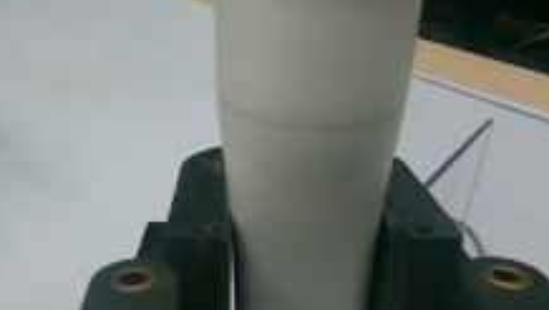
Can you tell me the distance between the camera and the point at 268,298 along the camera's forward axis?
8.5 cm

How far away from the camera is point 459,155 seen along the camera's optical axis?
0.170 meters

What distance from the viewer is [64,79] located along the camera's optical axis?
408 millimetres

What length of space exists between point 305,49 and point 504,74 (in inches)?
17.55

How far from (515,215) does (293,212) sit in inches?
5.54

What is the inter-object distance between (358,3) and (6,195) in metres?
0.286

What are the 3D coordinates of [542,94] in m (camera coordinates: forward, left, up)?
(0.436, -0.207, 0.047)

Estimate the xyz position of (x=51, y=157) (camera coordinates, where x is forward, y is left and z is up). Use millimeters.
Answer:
(326, 136, -2)

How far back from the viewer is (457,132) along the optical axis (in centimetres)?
19.2

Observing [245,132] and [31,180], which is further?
[31,180]

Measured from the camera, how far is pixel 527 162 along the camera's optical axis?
0.595 ft

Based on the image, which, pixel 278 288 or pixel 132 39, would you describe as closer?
pixel 278 288

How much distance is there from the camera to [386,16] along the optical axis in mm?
65

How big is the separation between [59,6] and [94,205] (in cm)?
31.8

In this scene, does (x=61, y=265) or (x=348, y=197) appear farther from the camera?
(x=61, y=265)

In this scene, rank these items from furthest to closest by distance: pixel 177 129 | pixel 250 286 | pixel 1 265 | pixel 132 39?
pixel 132 39 > pixel 177 129 > pixel 1 265 > pixel 250 286

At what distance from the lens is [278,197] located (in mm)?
76

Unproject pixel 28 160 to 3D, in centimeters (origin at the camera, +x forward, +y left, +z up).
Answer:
(32.4, 15.0, -0.3)

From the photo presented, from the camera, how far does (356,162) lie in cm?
7.4

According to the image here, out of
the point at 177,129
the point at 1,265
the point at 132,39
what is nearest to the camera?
the point at 1,265

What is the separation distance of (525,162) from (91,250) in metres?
0.194

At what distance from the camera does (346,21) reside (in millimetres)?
64

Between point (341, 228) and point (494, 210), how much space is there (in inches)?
5.34
